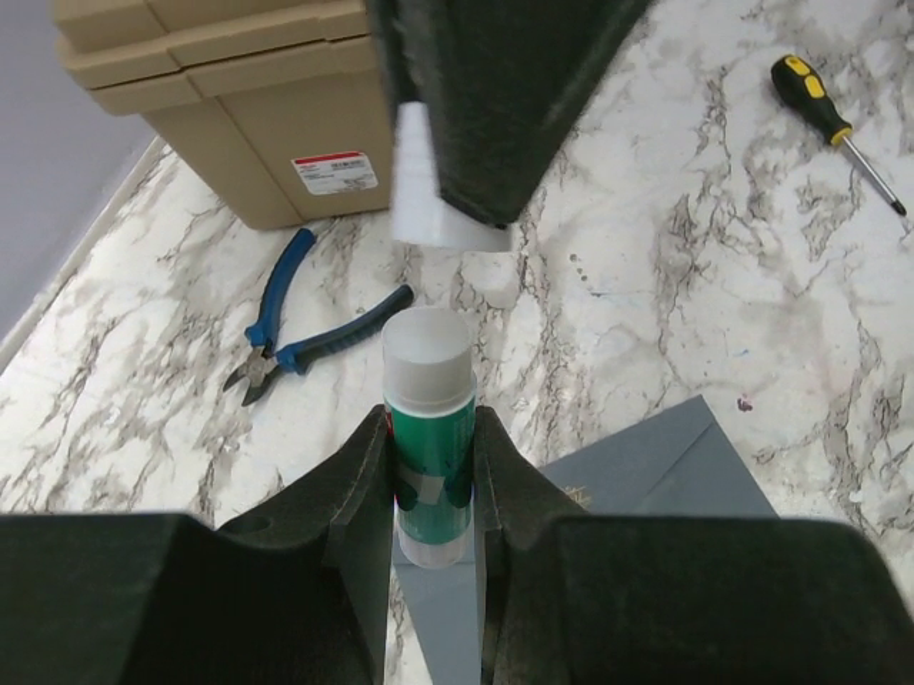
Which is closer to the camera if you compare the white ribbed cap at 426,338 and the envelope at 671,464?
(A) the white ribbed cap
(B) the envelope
A

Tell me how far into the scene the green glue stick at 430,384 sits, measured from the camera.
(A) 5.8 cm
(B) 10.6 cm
B

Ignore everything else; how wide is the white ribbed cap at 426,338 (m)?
0.016 m

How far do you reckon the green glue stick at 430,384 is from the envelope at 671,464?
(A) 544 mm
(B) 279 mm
B

